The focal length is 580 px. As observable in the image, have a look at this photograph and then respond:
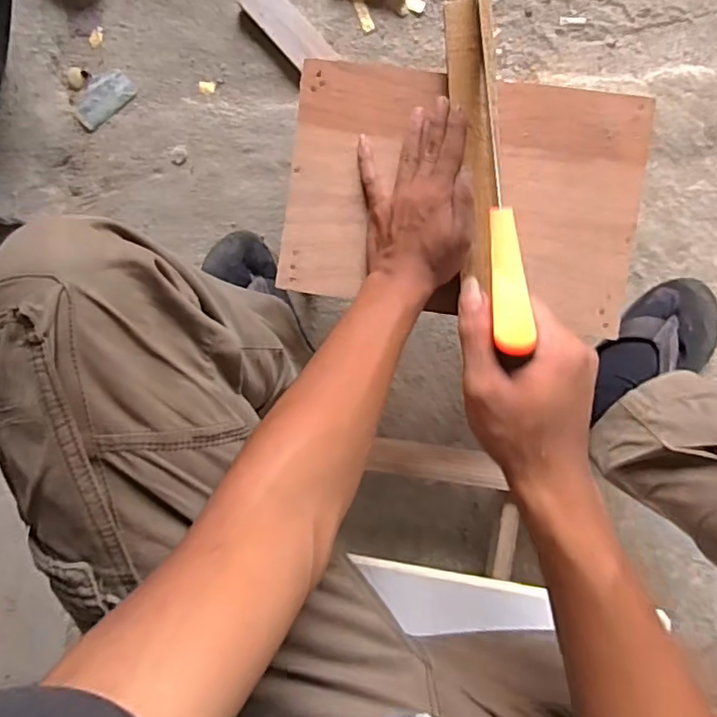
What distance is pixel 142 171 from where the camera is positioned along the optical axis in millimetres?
740

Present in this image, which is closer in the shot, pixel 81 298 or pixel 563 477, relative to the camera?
pixel 81 298

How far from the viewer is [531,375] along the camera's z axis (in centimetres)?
35.0

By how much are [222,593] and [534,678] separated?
0.310 m

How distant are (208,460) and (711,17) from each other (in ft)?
2.588

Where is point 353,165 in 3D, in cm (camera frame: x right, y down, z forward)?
(-0.6, -18.5, 52.5)

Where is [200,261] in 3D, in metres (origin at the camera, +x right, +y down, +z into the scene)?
(-0.219, -0.137, 0.763)

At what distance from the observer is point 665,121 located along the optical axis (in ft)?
2.334

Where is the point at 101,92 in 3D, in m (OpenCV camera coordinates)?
(-0.352, -0.364, 0.709)

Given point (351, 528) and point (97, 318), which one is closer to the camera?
point (97, 318)

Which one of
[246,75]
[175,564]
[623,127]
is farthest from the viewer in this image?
[246,75]

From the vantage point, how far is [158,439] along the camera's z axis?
34.2cm

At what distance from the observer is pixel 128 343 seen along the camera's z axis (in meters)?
0.326

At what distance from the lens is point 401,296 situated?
479 mm

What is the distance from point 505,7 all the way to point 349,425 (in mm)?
621

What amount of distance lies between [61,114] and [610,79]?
2.364 feet

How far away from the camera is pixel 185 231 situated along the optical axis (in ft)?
2.479

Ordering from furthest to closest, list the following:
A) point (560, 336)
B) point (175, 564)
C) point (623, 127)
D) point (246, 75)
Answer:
point (246, 75) → point (623, 127) → point (560, 336) → point (175, 564)

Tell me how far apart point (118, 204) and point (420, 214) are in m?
0.481

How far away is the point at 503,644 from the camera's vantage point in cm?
51.1

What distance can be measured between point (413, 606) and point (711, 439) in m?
0.314

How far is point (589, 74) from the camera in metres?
0.708

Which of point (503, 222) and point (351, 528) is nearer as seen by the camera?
point (503, 222)
